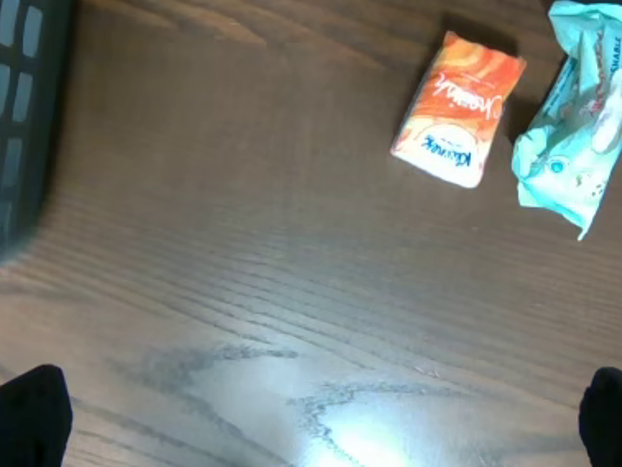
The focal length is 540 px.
How far is the little orange packet at pixel [445, 138] laterally from where the fingertips are?
Right by 6.5cm
Ignoring left-right and up-down, how far ahead of the fingers along the approach axis is the little orange packet at pixel [445, 138]?
About 20.3cm
